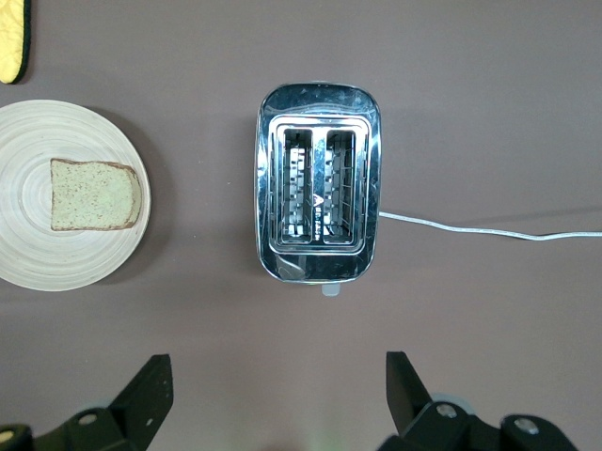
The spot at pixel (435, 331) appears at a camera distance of 26.4 inches.
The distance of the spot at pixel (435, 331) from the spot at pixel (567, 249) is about 11.1 inches.
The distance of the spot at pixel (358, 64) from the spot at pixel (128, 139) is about 16.0 inches.
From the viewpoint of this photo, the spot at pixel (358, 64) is 23.6 inches away.
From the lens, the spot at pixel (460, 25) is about 23.5 inches away.
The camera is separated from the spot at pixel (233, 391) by 26.5 inches.
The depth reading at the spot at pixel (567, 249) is 25.8 inches.
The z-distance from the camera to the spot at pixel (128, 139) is 24.0 inches.
